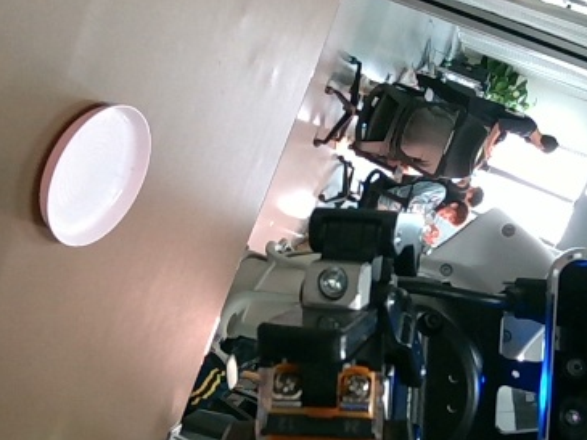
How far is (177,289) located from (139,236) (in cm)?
25.2

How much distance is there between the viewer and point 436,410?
267 mm

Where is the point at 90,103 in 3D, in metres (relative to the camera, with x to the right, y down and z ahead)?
(-0.236, -0.137, 0.761)

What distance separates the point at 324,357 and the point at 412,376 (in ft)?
0.240

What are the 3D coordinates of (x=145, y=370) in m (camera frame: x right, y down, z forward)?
(-0.284, 0.293, 1.249)

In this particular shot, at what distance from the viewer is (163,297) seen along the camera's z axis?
1.192 meters

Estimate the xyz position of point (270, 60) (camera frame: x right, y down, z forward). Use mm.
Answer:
(-40, -308, 1211)

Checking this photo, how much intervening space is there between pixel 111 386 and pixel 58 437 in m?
0.132

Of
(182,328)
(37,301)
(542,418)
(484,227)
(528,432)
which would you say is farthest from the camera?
(182,328)

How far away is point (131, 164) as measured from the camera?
0.875 m

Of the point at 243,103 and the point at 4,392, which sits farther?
the point at 243,103

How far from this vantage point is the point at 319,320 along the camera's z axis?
0.520 ft

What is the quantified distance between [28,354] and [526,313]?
742 millimetres

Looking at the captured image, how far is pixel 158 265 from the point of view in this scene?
1.113 m

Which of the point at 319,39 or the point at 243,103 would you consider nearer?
the point at 243,103

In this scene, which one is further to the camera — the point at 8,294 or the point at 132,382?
the point at 132,382

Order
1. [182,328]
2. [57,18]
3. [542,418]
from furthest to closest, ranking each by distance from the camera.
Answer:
1. [182,328]
2. [57,18]
3. [542,418]

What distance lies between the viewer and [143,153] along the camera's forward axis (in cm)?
88.2

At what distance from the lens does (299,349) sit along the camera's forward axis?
0.148 metres

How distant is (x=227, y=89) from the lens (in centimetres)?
108.6

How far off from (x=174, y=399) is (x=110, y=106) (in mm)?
899

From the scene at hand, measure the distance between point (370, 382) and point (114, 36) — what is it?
68.9cm

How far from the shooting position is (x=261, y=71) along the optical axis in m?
1.191
